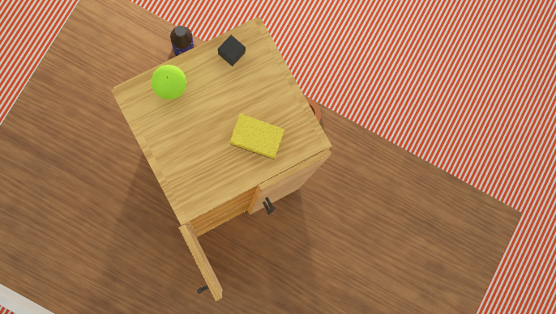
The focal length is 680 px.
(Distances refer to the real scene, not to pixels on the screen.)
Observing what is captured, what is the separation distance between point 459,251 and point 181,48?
997mm

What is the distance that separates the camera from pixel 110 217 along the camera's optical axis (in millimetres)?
1916

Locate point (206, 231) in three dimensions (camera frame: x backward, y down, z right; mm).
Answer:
(-1916, 213, -204)

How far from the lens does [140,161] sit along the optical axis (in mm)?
1949

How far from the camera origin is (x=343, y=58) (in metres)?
2.887

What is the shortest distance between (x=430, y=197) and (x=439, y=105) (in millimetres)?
978

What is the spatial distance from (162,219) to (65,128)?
0.389 meters

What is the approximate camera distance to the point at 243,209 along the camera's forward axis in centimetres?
193.5

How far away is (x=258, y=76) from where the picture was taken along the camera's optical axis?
4.545ft

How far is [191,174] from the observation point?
134.1 centimetres

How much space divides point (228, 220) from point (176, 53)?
51.3 cm

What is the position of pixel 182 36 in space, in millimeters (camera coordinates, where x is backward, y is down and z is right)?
(-1872, -334, -264)

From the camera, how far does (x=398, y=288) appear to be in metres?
1.949

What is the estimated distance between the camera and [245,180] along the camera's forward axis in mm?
1348

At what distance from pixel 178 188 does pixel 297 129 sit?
266mm

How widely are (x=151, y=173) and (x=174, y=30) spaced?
41.4 centimetres

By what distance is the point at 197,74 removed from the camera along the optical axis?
1.375 metres

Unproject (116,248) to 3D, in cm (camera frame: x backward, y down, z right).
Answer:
(-190.3, 26.0, -45.8)
